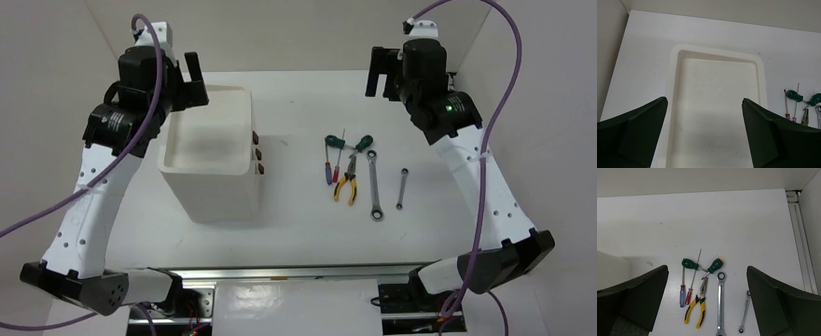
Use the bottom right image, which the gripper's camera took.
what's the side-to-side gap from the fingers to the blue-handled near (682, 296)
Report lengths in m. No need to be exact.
Something like 0.10 m to the left.
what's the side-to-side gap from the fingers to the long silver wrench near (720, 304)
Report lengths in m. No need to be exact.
Something like 0.03 m to the right.
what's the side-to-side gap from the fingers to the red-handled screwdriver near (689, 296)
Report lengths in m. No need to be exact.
Something like 0.07 m to the left.
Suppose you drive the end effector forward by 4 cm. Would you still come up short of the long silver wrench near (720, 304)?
yes
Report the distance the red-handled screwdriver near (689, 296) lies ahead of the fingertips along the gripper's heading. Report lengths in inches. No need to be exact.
Still 4 in.
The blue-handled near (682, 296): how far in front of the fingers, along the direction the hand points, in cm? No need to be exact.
I'd say 10 cm.
